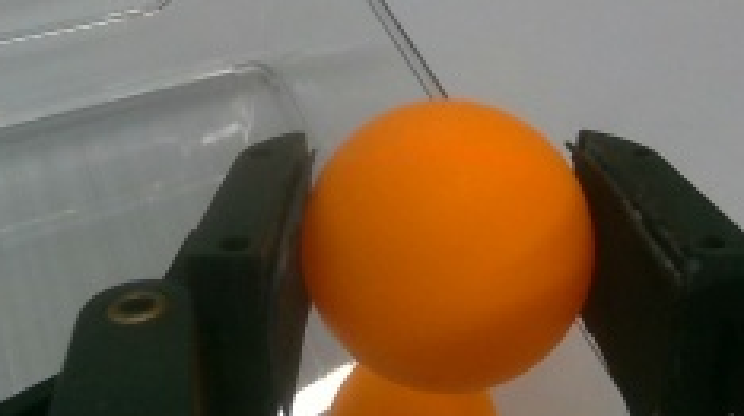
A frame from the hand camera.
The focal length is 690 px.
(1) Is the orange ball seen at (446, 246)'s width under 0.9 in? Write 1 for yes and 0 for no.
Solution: 0
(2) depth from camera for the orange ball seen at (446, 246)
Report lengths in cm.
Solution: 7.0
